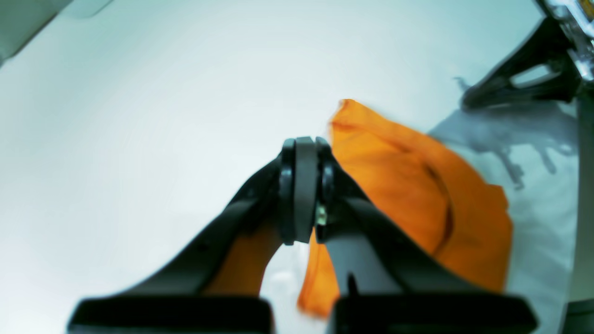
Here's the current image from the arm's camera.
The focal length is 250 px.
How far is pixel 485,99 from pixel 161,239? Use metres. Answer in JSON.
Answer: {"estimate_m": 0.399}
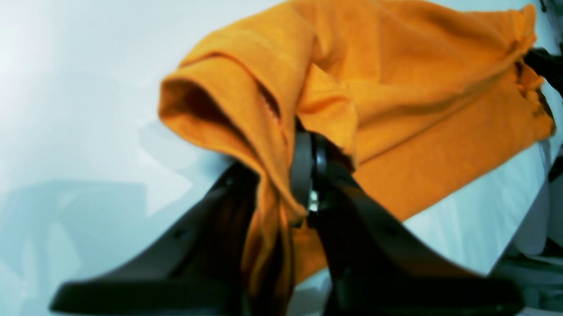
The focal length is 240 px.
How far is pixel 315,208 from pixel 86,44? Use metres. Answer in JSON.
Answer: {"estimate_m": 0.116}
